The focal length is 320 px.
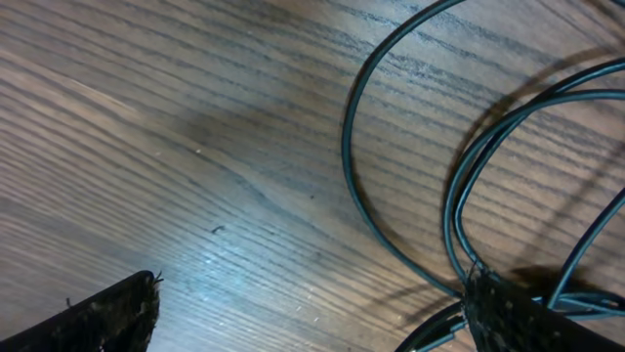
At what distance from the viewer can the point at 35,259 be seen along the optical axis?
173 mm

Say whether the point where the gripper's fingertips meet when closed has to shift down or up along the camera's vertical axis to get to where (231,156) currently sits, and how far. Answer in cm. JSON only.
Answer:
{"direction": "up", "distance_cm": 4.3}

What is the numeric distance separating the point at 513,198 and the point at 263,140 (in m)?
0.128

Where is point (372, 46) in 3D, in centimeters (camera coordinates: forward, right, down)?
(13.6, 2.5, -5.6)

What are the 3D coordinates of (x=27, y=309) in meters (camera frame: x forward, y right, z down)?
(0.184, -0.167, 0.078)

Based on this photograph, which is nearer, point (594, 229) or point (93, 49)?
point (93, 49)

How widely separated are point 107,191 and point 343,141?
0.120 metres

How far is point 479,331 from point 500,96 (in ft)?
0.343

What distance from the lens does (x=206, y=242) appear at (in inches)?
6.62

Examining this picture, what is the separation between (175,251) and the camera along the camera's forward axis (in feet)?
0.559

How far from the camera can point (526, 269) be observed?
0.174m

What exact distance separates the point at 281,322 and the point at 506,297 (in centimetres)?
14.0

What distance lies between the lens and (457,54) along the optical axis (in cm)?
13.7

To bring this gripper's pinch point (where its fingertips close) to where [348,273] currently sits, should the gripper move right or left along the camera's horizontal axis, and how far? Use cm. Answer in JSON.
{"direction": "right", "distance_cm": 2.0}

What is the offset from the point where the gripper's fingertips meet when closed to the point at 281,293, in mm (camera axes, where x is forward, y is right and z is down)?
(84, -17, 33)

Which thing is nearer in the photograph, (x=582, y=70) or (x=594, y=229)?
(x=582, y=70)

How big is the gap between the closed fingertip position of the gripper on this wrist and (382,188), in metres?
0.077

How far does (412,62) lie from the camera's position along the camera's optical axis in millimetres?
138

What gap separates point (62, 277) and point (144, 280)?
132 millimetres

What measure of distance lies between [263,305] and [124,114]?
0.406 ft

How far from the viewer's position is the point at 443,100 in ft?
0.471

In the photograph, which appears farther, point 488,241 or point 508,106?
point 488,241

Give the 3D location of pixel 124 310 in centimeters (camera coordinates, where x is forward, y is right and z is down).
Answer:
(7.9, -4.7, 3.3)

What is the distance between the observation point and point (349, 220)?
16.4 cm

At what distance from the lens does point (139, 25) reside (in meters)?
0.133
